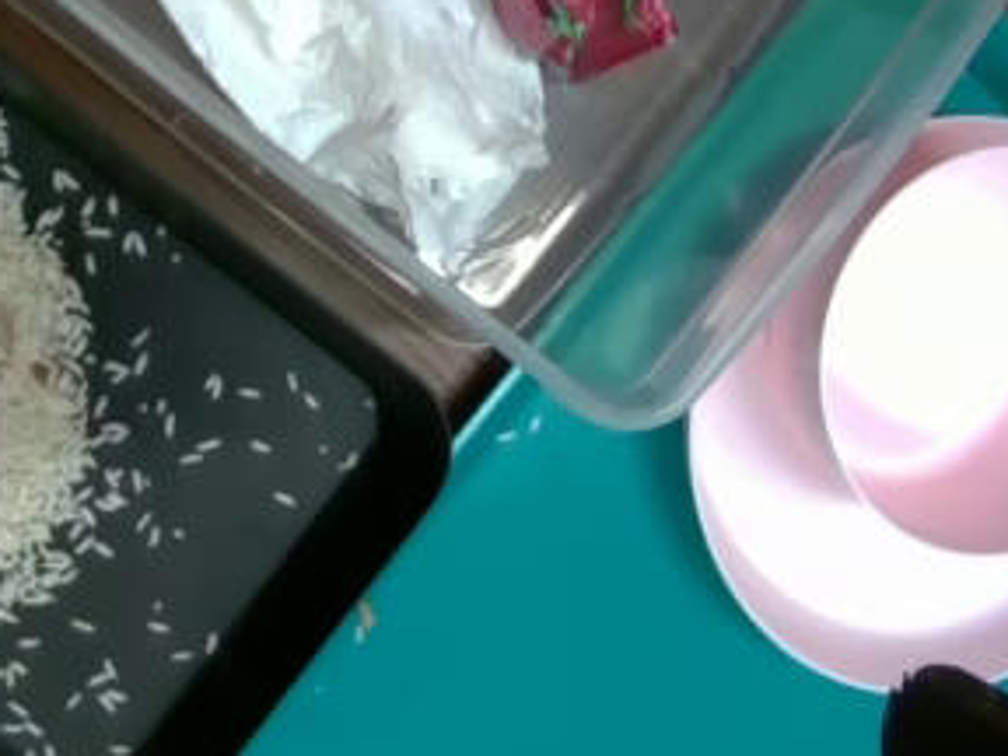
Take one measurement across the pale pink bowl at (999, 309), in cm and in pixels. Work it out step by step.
True size ≈ 12.4 cm
Edge pixels: (997, 148), (997, 551)
Size in the image = 551 - 148 = 403 px
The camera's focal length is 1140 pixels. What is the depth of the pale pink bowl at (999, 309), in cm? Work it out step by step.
Depth = focal length · true size / size in the image = 1140 · 12.4 / 403 = 35.1 cm
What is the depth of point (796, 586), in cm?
37.5
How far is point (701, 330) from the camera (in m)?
0.26
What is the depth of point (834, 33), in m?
0.32
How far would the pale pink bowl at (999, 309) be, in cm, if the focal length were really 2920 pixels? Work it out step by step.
Depth = focal length · true size / size in the image = 2920 · 12.4 / 403 = 89.8 cm
